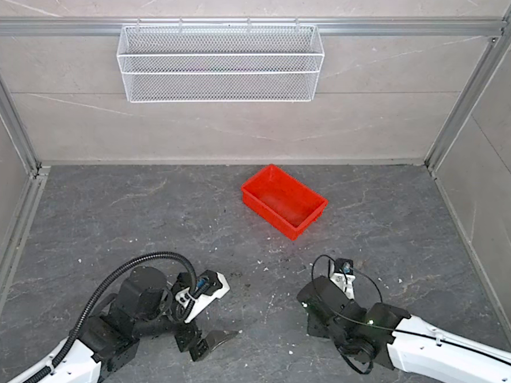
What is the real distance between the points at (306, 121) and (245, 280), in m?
0.481
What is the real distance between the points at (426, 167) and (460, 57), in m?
0.349
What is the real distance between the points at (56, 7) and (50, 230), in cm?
53.4
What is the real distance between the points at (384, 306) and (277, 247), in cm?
44.2
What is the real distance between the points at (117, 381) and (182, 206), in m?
0.467
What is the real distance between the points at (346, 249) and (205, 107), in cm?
51.8
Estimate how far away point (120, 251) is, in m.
1.045
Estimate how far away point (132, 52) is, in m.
0.939
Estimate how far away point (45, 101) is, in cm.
110.9
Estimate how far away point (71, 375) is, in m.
0.528
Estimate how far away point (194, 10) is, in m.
0.927
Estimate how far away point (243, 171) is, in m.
1.220
